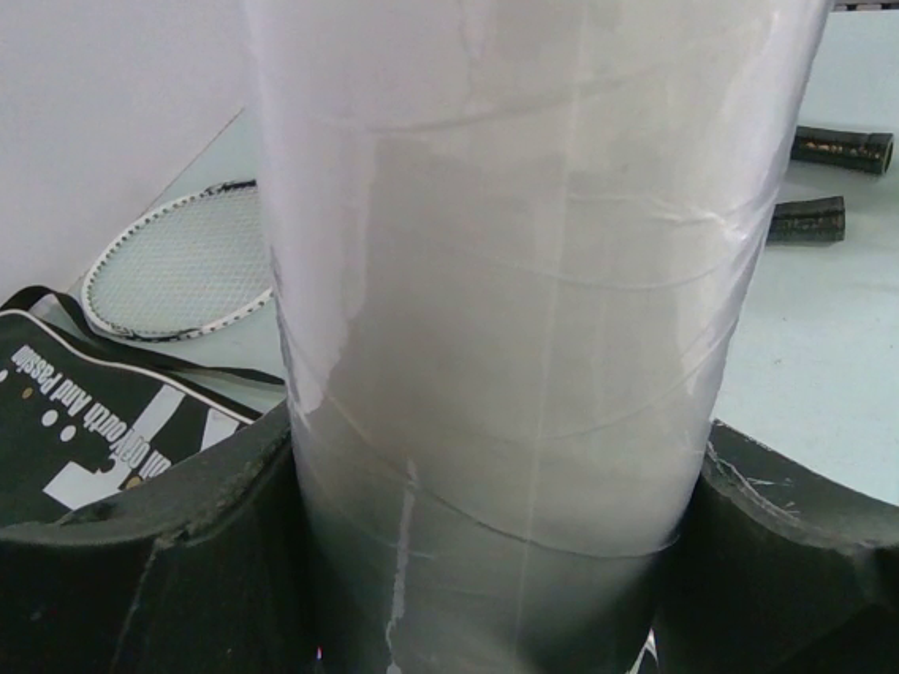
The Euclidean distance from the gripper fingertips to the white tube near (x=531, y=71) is 10.2 cm.
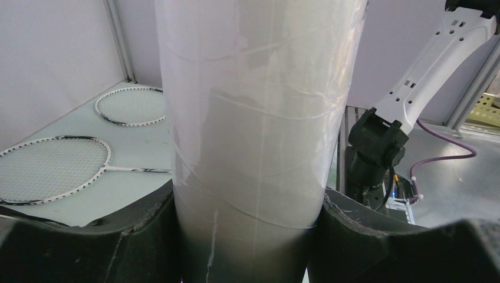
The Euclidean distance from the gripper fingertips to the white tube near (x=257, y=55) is 10.2 cm.
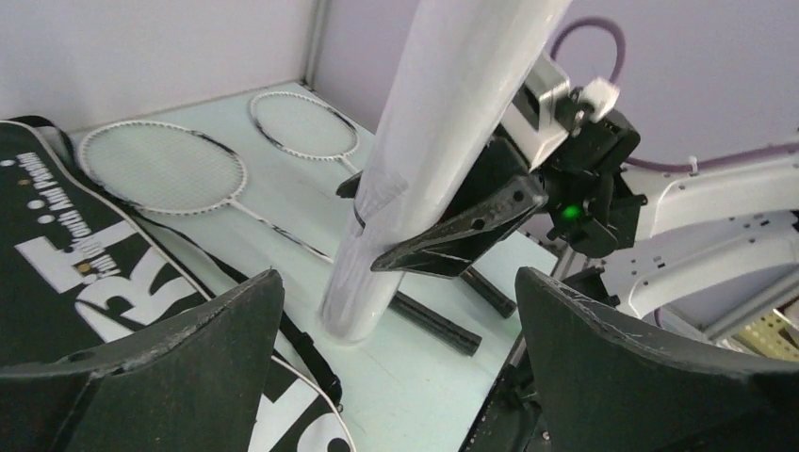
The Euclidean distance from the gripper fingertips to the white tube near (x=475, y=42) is 11.8 cm.
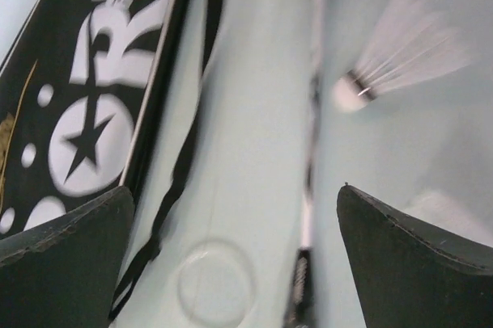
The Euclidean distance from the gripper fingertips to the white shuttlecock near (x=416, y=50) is 15.4 cm.
